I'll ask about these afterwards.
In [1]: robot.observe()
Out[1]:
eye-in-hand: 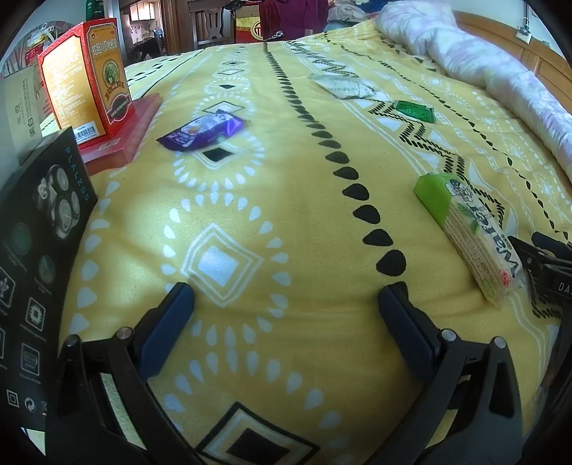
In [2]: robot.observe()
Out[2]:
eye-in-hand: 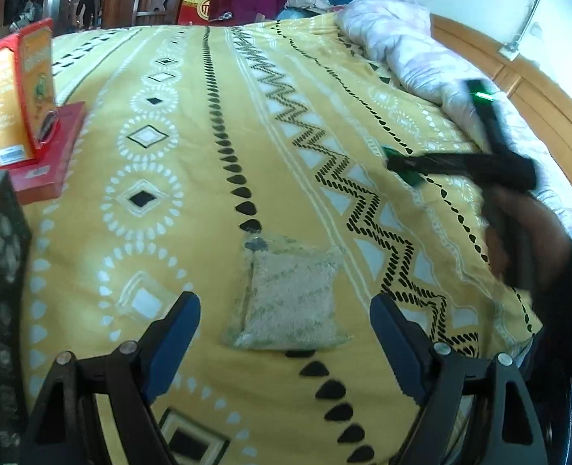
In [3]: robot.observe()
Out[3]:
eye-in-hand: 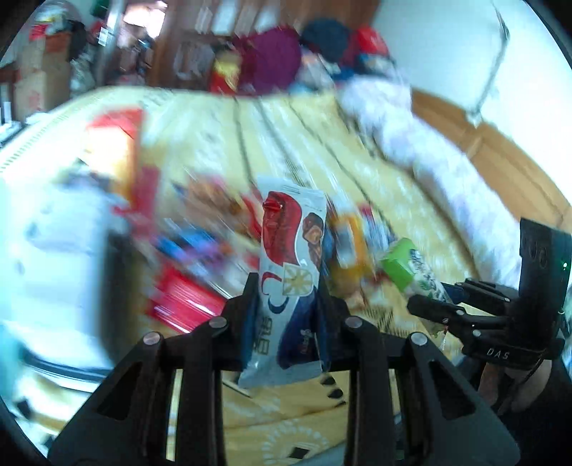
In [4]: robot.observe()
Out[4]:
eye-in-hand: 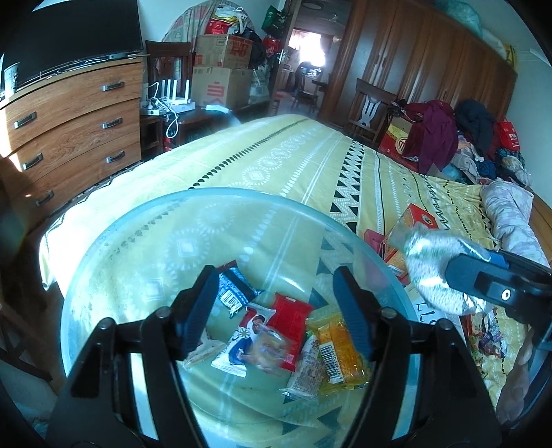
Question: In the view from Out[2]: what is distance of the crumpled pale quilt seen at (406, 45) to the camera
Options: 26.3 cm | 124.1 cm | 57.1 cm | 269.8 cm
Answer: 57.1 cm

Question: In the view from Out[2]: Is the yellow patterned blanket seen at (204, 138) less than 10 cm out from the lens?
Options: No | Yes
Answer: No

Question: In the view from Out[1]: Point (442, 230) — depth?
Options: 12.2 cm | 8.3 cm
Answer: 12.2 cm

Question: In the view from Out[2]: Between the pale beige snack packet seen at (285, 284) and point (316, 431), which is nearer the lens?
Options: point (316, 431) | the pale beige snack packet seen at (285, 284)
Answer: point (316, 431)

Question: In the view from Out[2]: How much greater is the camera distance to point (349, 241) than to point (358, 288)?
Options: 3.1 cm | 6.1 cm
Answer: 3.1 cm

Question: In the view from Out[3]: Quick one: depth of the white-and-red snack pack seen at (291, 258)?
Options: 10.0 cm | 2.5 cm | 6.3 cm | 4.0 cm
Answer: 10.0 cm

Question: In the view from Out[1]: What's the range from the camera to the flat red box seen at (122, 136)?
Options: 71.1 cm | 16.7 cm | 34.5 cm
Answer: 16.7 cm

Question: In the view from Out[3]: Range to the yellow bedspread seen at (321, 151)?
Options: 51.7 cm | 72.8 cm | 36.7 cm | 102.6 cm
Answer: 72.8 cm

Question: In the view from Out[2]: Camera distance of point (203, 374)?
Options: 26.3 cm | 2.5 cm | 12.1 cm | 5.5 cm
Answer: 12.1 cm

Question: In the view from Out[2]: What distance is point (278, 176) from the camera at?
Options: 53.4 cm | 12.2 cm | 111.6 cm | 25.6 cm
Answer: 25.6 cm

